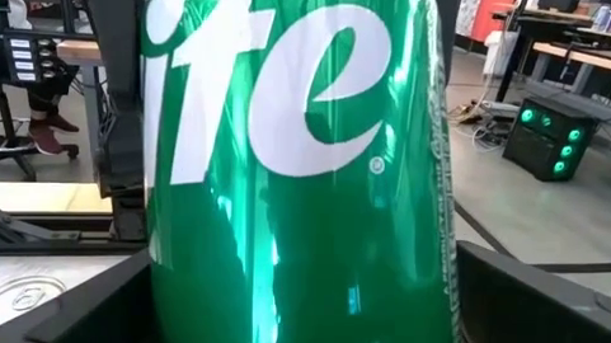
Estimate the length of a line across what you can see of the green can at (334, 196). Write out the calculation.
Real size: about 5.9 cm
Edge pixels: (148, 205), (450, 191)
Size in the image = sqrt((450 - 148)^2 + (205 - 191)^2) = 302 px
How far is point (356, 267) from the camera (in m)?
0.070
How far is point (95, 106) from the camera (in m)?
1.781
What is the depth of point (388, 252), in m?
0.071
